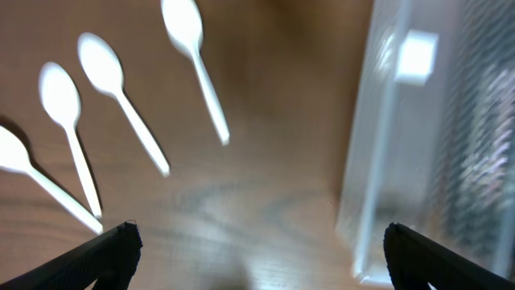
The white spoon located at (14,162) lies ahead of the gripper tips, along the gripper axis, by 6.7 inches.
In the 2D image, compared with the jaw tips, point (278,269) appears lower.
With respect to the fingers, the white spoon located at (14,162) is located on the left.
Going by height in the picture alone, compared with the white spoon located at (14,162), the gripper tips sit lower.
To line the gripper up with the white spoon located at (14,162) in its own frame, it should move 10.3 inches left and 2.6 inches down.
